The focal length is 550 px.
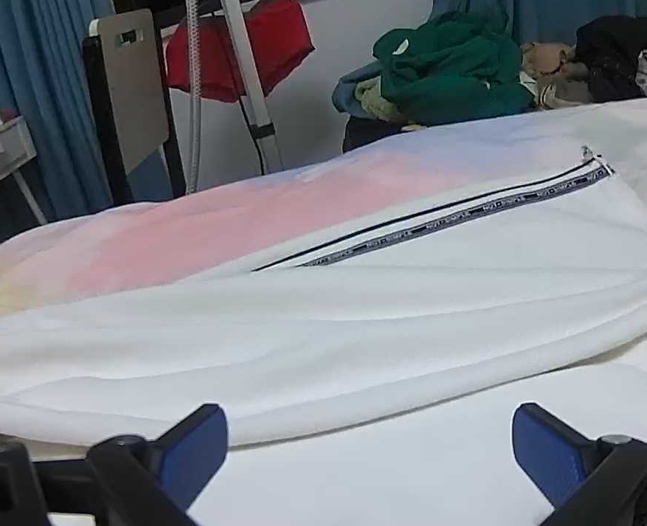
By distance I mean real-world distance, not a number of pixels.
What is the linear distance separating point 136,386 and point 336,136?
5.122 ft

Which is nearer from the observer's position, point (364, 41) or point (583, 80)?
point (583, 80)

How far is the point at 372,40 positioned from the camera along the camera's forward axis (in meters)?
1.741

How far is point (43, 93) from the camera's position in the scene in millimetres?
1849

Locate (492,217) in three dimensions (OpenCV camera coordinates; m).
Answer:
(0.157, -0.044, 0.499)

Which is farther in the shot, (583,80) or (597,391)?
(583,80)

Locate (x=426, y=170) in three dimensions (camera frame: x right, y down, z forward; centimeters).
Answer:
(11.4, -10.4, 60.2)

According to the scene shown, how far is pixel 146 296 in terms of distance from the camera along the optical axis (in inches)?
19.21

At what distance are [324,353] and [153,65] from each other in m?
1.214

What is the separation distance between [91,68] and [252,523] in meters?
1.080

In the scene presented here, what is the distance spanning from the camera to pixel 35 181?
1981mm

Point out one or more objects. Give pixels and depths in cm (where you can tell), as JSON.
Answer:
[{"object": "dark printed zip band", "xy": [458, 216]}, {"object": "white garment", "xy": [362, 327], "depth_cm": 40.2}]

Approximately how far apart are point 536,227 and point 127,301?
37.6 centimetres

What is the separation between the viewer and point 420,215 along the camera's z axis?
0.526 meters

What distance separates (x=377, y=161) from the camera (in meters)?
0.649

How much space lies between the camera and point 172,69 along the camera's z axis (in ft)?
4.730

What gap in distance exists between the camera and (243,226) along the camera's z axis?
0.612 meters

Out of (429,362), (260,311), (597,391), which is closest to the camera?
(597,391)
